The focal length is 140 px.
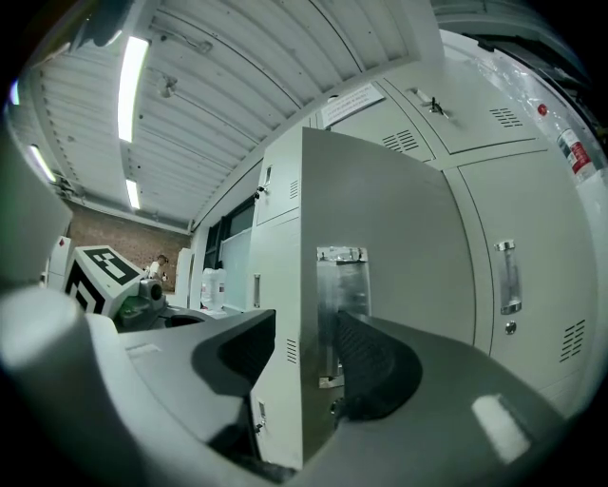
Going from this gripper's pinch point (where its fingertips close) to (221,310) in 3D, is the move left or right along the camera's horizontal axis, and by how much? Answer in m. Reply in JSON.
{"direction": "left", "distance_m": 0.936}

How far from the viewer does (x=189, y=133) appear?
1232 millimetres

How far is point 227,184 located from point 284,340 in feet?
8.29

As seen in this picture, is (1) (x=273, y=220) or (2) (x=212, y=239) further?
(2) (x=212, y=239)

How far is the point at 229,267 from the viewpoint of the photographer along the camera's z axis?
232.6cm

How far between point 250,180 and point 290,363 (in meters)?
2.18

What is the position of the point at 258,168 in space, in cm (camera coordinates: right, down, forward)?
(-63.3, -97.6, 173.3)

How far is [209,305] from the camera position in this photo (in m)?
1.28

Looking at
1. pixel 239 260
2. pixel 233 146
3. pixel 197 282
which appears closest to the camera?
pixel 233 146

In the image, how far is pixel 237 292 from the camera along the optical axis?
6.482 ft

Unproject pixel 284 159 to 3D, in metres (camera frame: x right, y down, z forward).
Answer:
(-0.084, -0.317, 0.500)

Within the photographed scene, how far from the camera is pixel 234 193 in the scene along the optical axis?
221.6 cm

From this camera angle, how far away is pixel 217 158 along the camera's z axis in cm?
172.2

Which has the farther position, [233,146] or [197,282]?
[197,282]

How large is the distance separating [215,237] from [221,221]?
2.143 feet

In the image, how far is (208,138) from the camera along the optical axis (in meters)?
1.38

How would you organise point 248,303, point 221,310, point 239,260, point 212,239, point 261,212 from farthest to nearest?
1. point 212,239
2. point 239,260
3. point 221,310
4. point 261,212
5. point 248,303

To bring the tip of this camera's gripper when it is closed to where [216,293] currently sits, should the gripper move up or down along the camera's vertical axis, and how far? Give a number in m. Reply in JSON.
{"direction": "down", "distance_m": 0.496}

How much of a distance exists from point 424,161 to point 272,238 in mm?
425

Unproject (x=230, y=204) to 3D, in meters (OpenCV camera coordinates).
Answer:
(-1.460, -0.718, 2.520)

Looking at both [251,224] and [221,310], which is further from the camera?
[251,224]

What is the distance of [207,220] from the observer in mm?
3101

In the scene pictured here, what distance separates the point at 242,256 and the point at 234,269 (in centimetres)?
33.3

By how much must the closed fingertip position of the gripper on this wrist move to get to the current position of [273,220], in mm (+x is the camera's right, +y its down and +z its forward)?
(-101, -125, 347)

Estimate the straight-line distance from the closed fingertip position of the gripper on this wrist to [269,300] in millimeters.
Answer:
315

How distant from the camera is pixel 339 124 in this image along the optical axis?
36.1cm

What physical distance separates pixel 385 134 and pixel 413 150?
0.285 ft
